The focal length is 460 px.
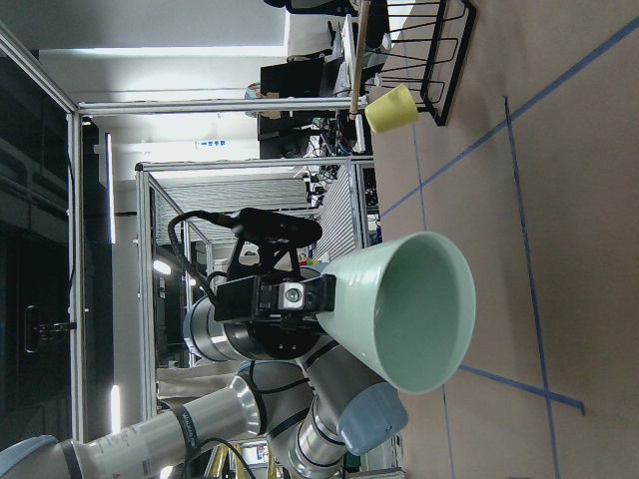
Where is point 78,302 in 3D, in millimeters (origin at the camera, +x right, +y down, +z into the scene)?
(-676, 181, 1286)

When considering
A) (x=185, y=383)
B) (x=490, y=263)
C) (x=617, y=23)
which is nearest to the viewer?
(x=617, y=23)

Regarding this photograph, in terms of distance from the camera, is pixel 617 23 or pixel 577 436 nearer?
pixel 617 23

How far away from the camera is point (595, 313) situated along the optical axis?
53.6 cm

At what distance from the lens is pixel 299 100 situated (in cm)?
146.5

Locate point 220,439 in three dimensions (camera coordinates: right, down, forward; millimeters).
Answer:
(-147, 295, 674)

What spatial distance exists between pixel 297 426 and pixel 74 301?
908 millimetres

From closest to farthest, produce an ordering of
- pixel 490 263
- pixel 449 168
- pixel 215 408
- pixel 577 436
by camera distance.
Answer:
pixel 577 436 → pixel 215 408 → pixel 490 263 → pixel 449 168

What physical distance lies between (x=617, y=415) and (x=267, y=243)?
43.3 cm

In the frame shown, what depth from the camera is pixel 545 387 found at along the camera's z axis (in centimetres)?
64.3

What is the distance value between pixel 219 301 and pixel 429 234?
15.8 cm

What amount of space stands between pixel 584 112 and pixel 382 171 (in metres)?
0.878

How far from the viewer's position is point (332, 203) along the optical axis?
255.4 cm

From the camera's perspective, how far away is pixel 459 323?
0.970 ft

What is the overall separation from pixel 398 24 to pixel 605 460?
1.028m

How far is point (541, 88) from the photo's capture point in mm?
606

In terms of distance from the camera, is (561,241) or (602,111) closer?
(602,111)

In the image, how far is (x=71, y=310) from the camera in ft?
4.191

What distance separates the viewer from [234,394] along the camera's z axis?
715 mm

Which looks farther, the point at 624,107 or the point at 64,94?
the point at 64,94

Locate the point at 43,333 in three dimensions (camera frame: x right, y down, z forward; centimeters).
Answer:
(-76.1, 26.3, 126.4)

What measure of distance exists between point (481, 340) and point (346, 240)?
143.3 cm

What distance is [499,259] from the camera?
2.451ft
